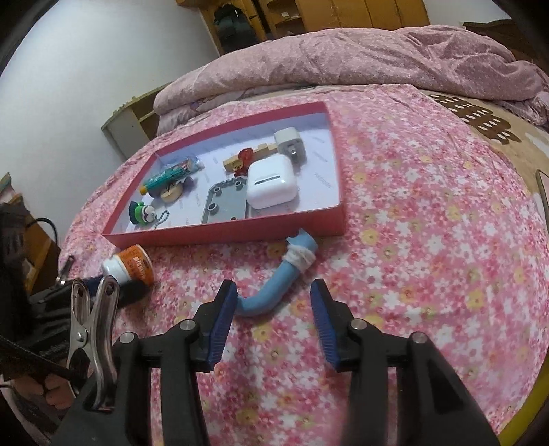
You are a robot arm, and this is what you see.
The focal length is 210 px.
### Which would the camera see as farther away: the surface at [338, 290] or the surface at [228, 249]?
the surface at [228, 249]

### Camera distance of the surface at [322, 370] (centimetres)?
10.1 cm

### Need to know the nearer one: the surface at [316, 316] or the surface at [156, 270].
the surface at [316, 316]

### I need the actual distance from the surface at [158, 127] to the surface at [322, 370], not the on-screen one. (Unit: centimetres)
109.8 cm

### Estimate how far from the lens the surface at [158, 127] is. (Unit: centimetres)
82.1 cm

### Report the depth value at the surface at [186, 178]. (Unit: centimetres)
23.0 cm

### Estimate how far the surface at [156, 270] lies from the surface at [186, 178] in the physical scene. (Unit: centimetres)
11.2 cm

